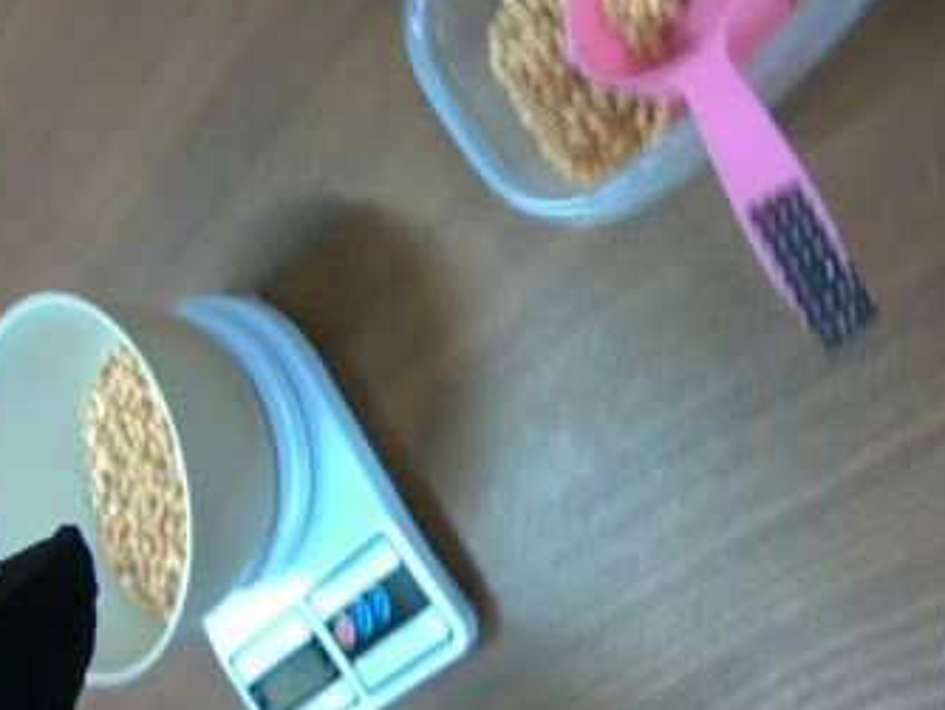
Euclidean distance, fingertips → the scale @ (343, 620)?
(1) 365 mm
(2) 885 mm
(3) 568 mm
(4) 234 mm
1

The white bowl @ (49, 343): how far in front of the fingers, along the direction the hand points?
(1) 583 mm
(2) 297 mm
2

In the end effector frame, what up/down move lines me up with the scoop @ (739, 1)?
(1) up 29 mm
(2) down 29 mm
1

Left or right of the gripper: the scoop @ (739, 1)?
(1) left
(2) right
2

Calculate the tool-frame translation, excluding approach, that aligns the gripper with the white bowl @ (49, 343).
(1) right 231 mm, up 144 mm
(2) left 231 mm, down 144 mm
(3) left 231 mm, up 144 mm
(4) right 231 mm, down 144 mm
2

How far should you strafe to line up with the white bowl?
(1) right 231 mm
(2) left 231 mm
2

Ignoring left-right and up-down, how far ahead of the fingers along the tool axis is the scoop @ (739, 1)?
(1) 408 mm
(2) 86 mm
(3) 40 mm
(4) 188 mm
4

